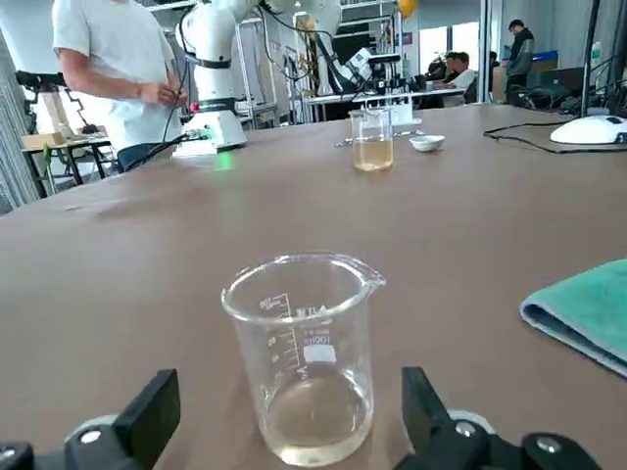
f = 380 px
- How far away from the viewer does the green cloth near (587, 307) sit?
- 21.3 centimetres
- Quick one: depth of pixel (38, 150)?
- 286.9 centimetres
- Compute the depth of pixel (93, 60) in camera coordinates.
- 149.8 centimetres
